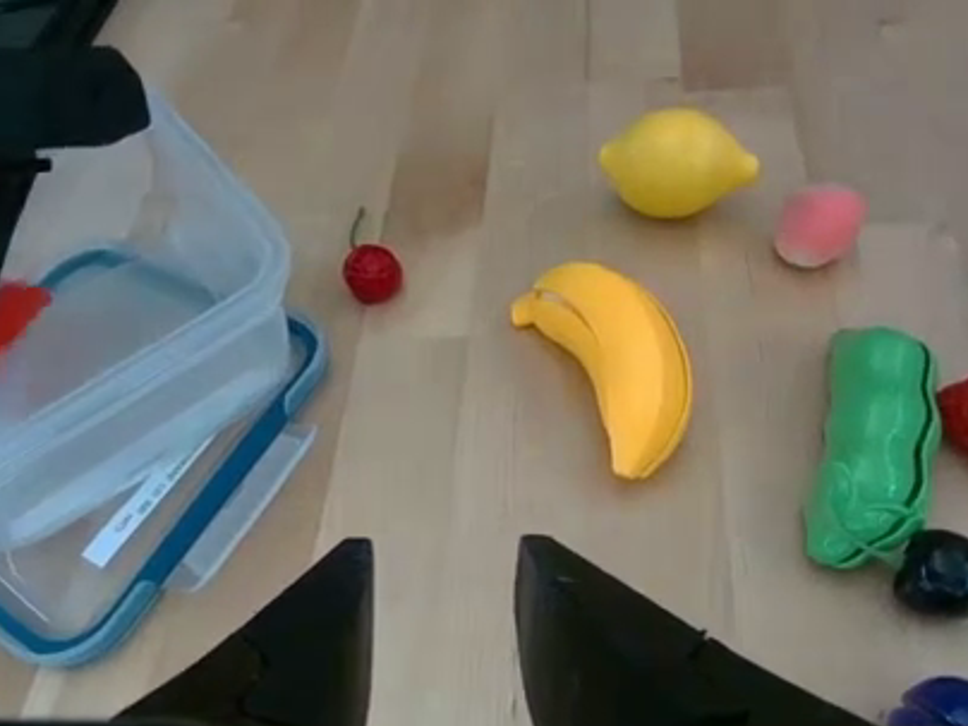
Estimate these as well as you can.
<question>Looking at this image, would you say the gripper sits to the right of the green pea pod? Yes or no?</question>
<answer>No</answer>
<question>Looking from the gripper camera, is the banana or the lemon the one closer to the fingertips?</question>
<answer>The banana</answer>
<question>Looking at this image, would you say the cherry sits within 550 mm of the gripper's fingertips in a direct line? Yes or no?</question>
<answer>Yes</answer>
<question>If the robot picked up the lemon and carried it over to the green pea pod, would it move up or down in the image?</question>
<answer>Down</answer>
